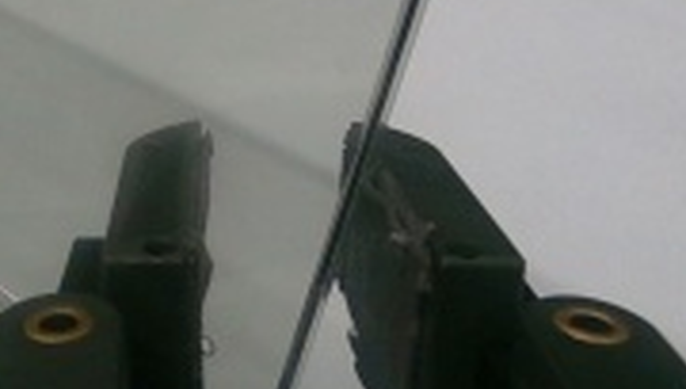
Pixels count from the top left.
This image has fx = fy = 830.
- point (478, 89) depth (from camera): 0.27 m.
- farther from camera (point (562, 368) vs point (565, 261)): Point (565, 261).
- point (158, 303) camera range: 0.07 m.
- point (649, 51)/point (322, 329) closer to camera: Point (322, 329).
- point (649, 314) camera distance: 0.21 m.
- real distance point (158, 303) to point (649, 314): 0.17 m.
